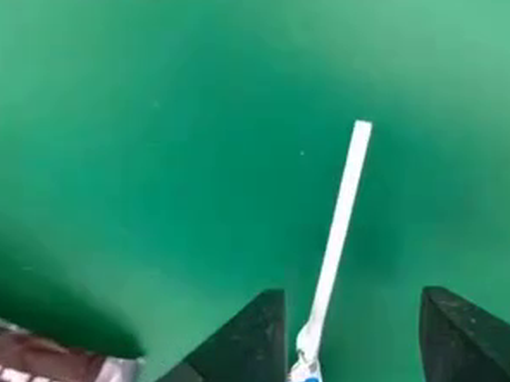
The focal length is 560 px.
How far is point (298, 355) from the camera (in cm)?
11.6
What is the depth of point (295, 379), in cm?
11.4
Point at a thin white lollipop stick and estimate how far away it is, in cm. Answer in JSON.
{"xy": [307, 343], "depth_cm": 11.5}
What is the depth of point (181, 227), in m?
0.108
